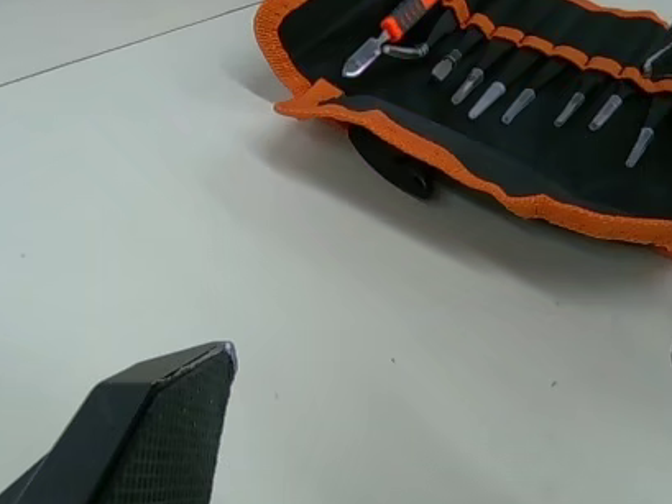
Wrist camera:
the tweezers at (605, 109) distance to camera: 24.9 cm
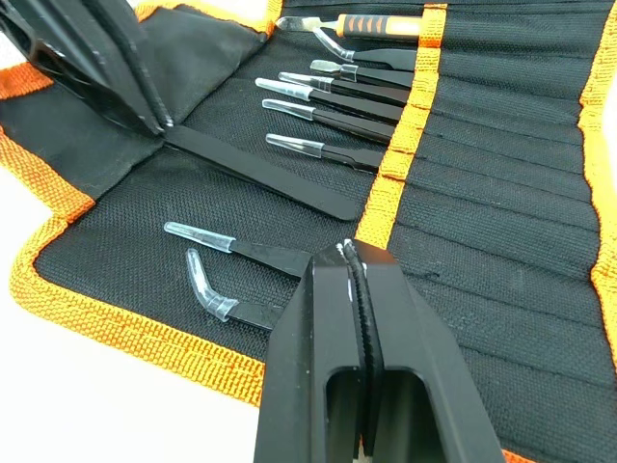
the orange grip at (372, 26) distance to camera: 17.2 cm
